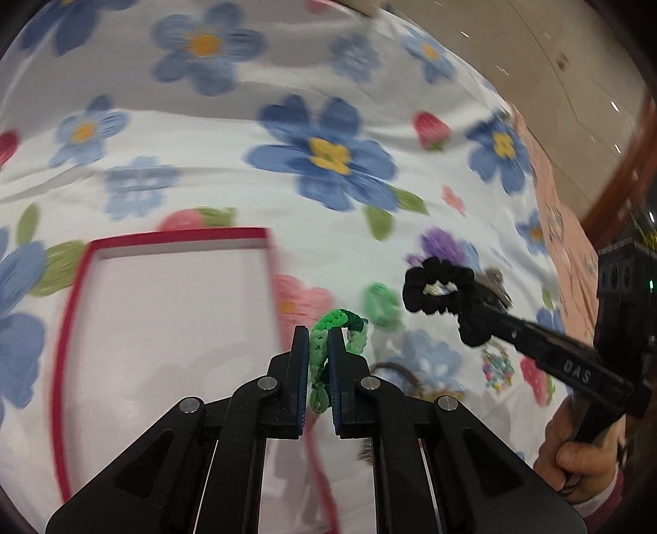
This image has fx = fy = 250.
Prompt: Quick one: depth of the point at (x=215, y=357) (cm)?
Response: Roughly 19.1 centimeters from the viewpoint.

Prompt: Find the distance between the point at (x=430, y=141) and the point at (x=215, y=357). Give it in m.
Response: That's roughly 0.597 meters.

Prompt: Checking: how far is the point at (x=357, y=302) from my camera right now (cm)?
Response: The point at (x=357, y=302) sits about 26.4 centimeters away.

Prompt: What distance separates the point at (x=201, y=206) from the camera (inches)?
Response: The camera is 10.8 inches from the point at (x=201, y=206).

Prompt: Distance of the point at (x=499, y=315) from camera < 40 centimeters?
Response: Yes.

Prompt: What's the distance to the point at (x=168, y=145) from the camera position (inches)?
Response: Around 11.5 inches.

